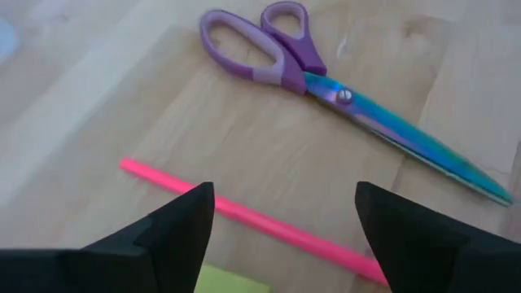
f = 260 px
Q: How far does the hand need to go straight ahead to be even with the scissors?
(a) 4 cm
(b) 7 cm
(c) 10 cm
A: (b) 7 cm
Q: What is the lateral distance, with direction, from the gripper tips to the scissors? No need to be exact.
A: Right by 1 cm.
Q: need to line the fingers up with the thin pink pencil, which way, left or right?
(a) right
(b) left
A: (a) right
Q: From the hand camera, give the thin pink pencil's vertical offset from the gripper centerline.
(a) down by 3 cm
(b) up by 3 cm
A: (a) down by 3 cm
